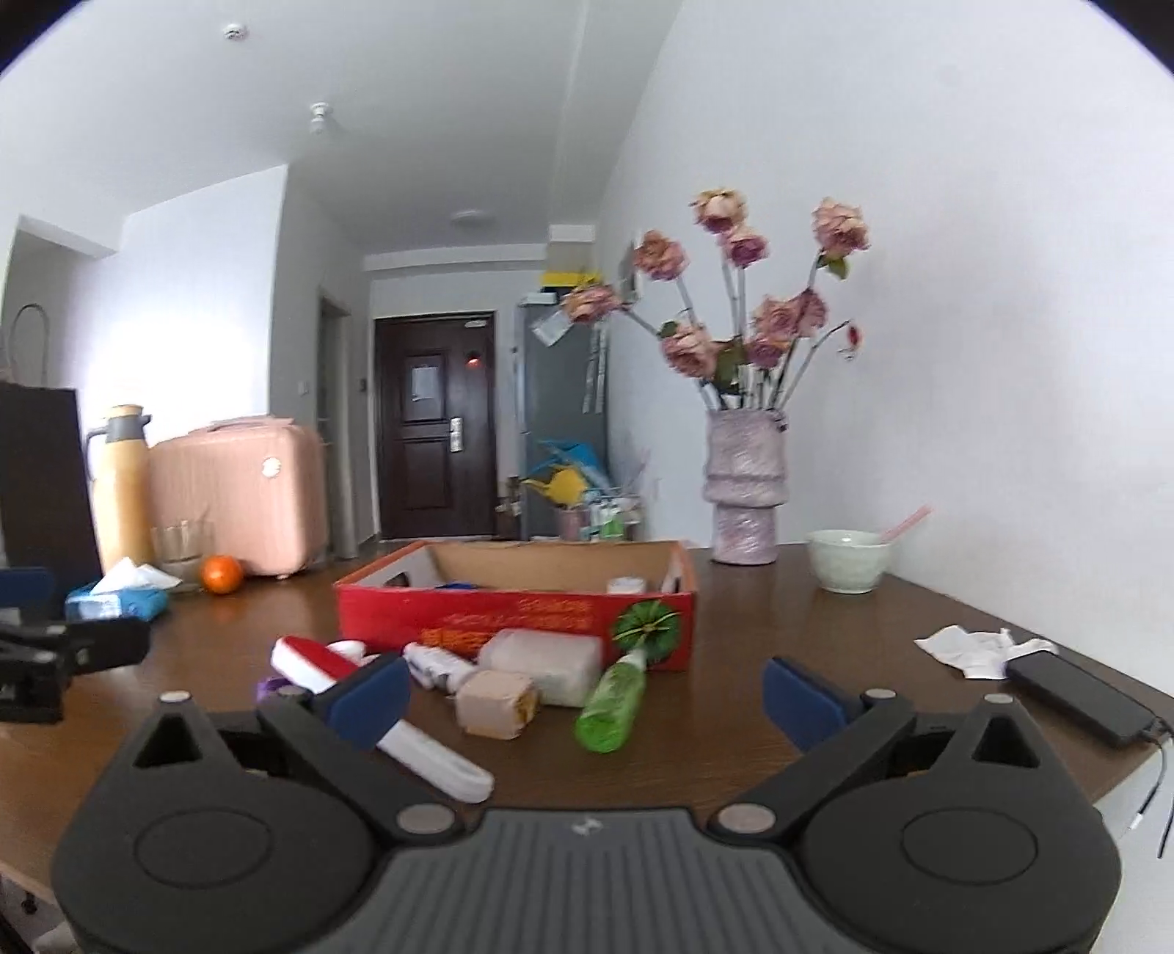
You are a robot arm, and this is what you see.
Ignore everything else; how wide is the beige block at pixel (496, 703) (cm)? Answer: 5.9 cm
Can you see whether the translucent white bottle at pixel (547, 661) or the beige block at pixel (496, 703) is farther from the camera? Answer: the translucent white bottle
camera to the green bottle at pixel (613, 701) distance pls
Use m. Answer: 0.349 m
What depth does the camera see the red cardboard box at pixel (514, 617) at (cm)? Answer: 46.1 cm
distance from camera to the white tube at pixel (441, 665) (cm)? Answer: 41.7 cm
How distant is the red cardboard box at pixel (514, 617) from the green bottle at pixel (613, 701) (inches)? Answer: 5.6 in
